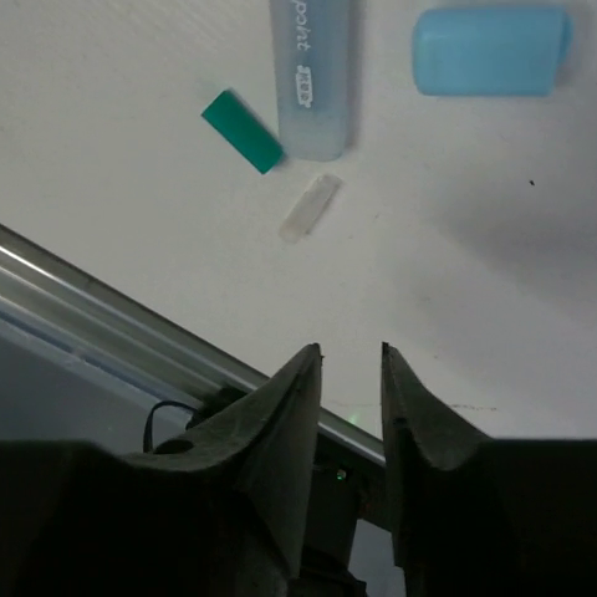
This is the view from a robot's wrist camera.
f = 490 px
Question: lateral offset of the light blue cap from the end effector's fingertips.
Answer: 3.9 cm to the right.

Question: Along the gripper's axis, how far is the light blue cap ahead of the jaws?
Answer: Approx. 6.1 cm.

